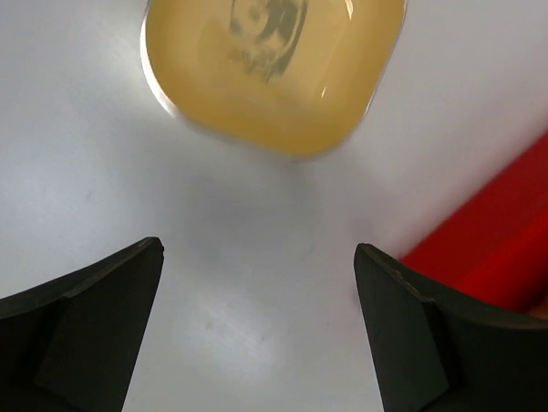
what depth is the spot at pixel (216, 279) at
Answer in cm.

29 cm.

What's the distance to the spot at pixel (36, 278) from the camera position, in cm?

26 cm.

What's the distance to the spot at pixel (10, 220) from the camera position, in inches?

10 in.

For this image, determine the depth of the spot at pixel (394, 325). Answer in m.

0.10 m.

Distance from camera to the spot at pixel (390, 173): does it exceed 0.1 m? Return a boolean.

True

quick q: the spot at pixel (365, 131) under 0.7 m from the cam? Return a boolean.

True

